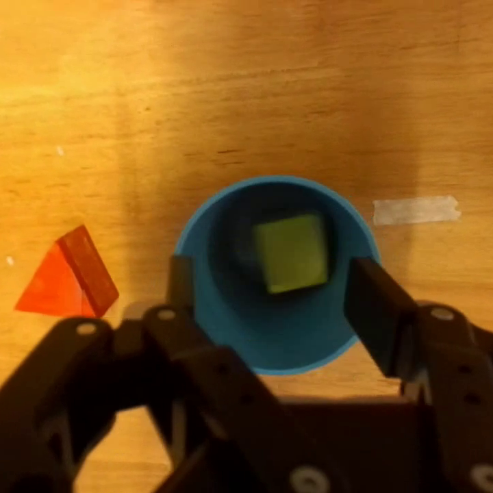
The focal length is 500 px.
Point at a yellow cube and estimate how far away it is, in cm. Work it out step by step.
Location: (293, 254)
Edges: (285, 218), (299, 289)
Apparent size = sqrt((299 - 285)^2 + (289 - 218)^2) = 72 px
Physical size: about 3.6 cm
Distance = focal length * physical size / apparent size = 500 * 3.6 / 72 = 25.0 cm
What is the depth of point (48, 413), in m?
0.090
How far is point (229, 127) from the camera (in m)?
0.261
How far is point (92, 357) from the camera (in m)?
0.108
